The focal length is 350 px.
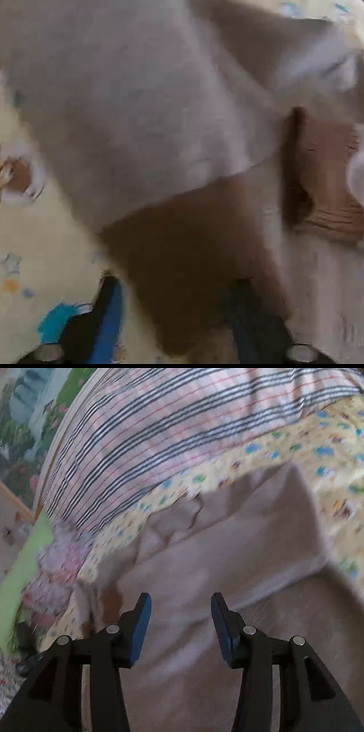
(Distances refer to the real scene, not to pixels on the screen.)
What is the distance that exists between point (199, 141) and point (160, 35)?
0.05m

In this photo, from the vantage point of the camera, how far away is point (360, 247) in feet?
0.69

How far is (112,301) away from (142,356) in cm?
4.7

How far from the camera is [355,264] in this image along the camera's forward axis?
0.20m

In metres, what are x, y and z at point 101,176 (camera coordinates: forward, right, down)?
(0.145, -0.034, -0.002)

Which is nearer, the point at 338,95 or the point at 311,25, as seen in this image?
the point at 311,25

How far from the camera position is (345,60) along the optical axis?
25.9 centimetres

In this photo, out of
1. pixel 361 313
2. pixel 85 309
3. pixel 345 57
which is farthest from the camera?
pixel 345 57

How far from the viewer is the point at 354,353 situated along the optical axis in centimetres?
17.1

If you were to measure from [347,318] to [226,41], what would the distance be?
19.1 cm

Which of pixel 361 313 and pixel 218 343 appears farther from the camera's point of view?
pixel 361 313

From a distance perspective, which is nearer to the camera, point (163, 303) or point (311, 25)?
point (163, 303)

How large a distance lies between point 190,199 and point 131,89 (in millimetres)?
51

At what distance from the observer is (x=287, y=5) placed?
0.30 meters

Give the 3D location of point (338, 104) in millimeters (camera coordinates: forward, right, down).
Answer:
(269, 132, -66)

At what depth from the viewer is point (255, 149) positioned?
0.18 meters

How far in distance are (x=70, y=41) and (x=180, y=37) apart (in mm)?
50

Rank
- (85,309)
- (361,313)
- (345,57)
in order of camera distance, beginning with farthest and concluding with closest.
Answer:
(345,57) > (361,313) > (85,309)

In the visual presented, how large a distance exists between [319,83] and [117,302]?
9.02 inches

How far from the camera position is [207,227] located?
138 mm

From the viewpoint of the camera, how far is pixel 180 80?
5.61 inches

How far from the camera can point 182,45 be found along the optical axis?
14.7 cm

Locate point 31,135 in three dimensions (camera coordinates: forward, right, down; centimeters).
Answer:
(15.2, -7.0, -2.3)
